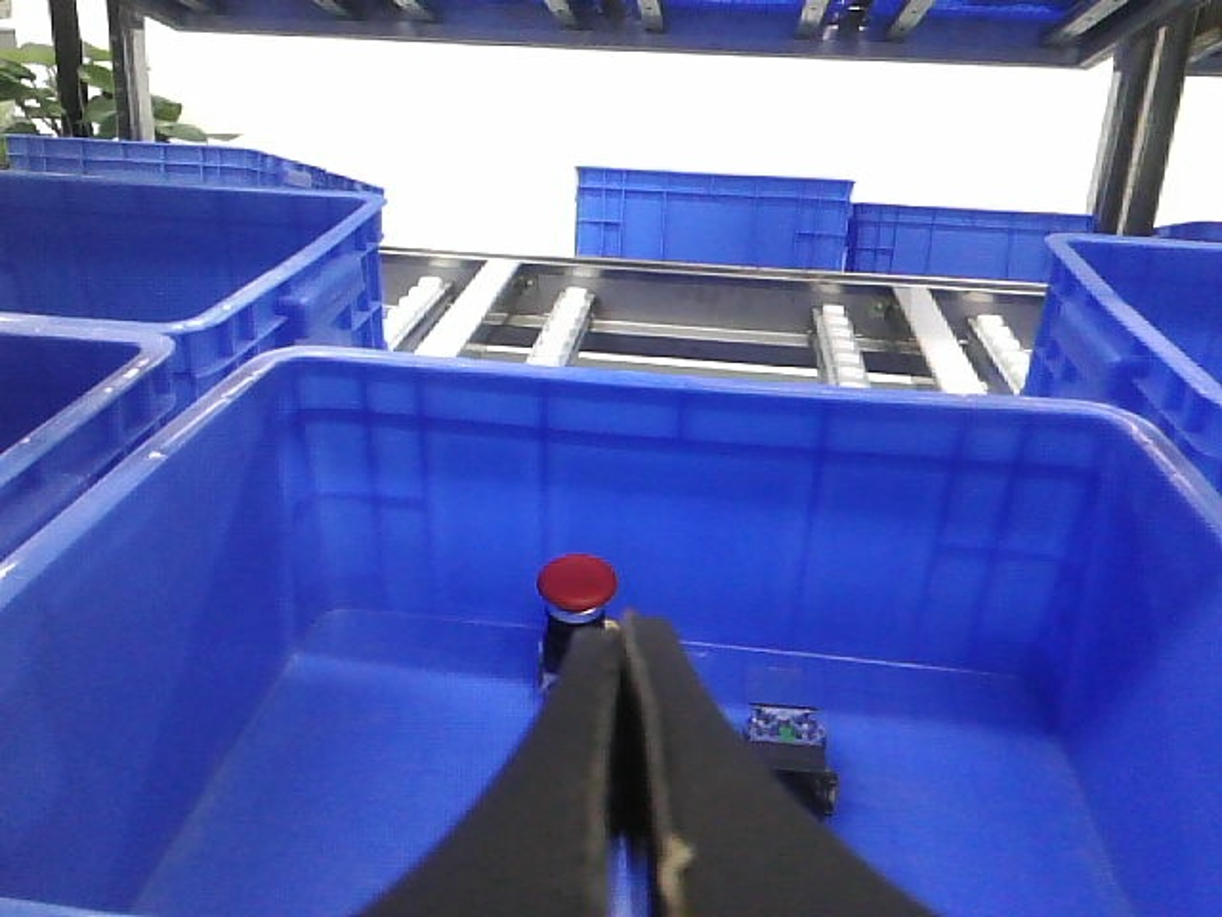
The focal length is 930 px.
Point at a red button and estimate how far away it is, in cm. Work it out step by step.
Pixel: (579, 581)
Edges: (537, 583), (615, 583)
Apparent size = 615 - 537 = 78 px
Real size ≈ 3.7 cm
Depth = focal length * real size / apparent size = 930 * 3.7 / 78 = 44.1 cm
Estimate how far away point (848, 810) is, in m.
0.422
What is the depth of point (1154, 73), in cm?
125.7
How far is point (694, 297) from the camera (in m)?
1.083
